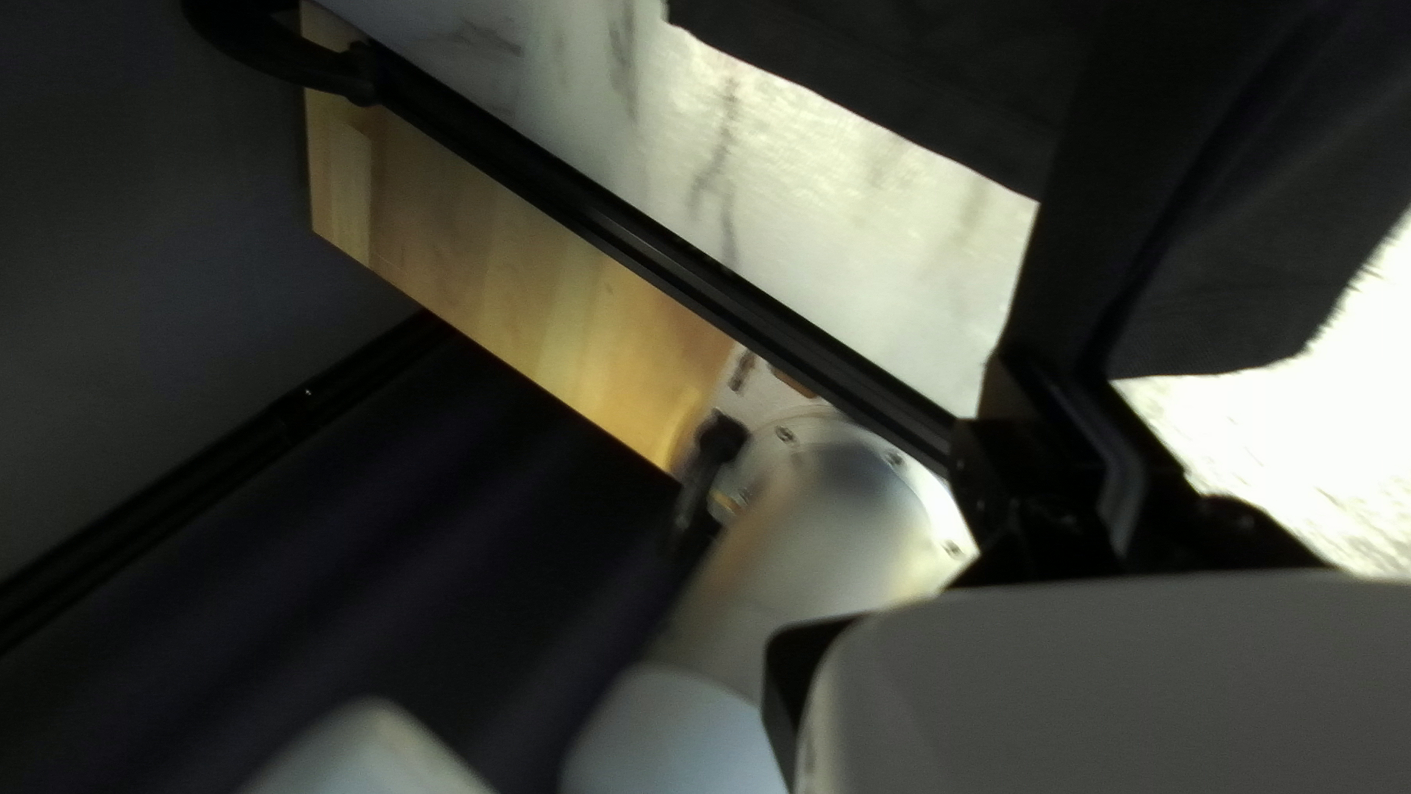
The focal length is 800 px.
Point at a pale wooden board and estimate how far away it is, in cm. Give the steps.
Position in the image: (423, 219)
Edge pixels: (308, 145), (703, 408)
Size in the image = √((703 - 308)² + (408 - 145)²) = 475 px
True size ≈ 28.8 cm
Depth = focal length · true size / size in the image = 800 · 28.8 / 475 = 48.5 cm
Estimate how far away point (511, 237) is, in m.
0.44
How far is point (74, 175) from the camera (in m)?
0.41
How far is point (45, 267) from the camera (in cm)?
42.6
